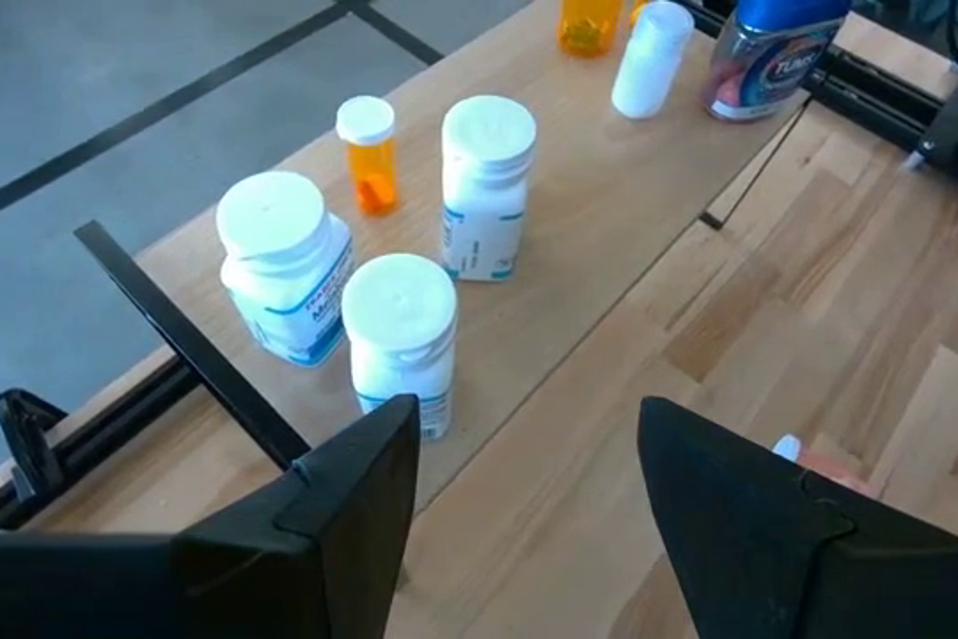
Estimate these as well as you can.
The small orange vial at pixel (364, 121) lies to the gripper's left.
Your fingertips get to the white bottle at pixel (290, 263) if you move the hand 0.08 meters to the left, 0.00 meters up and 0.11 meters forward.
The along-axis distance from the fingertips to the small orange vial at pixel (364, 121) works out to 0.19 meters.
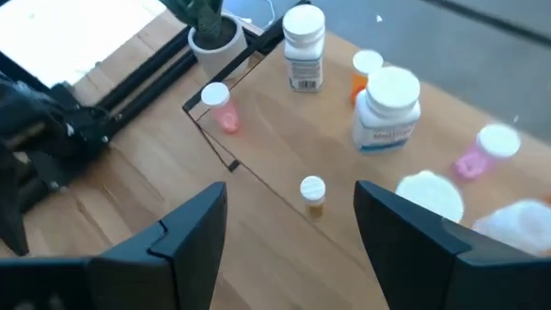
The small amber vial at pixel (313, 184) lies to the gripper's right.
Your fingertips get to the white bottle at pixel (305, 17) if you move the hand 0.02 meters to the right, 0.06 meters up and 0.21 meters forward.
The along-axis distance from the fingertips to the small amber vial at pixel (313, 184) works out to 0.10 meters.
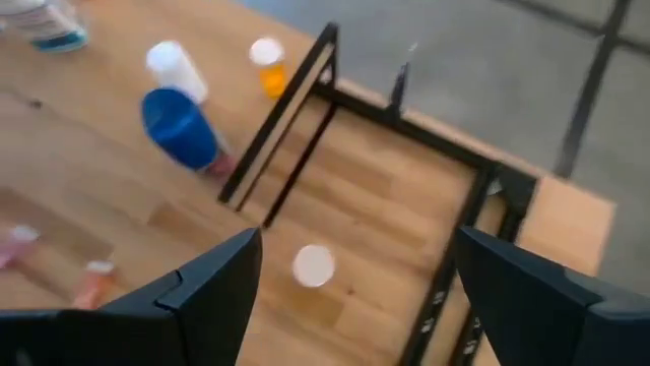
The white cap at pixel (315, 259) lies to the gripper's left.
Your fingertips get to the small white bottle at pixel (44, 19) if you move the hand 0.28 meters to the left, 0.09 meters up and 0.25 meters forward.
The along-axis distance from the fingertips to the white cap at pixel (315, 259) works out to 0.22 meters.
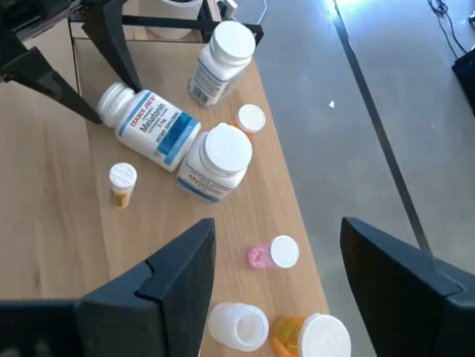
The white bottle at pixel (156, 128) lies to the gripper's left.
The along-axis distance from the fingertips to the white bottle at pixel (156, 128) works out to 0.18 meters.
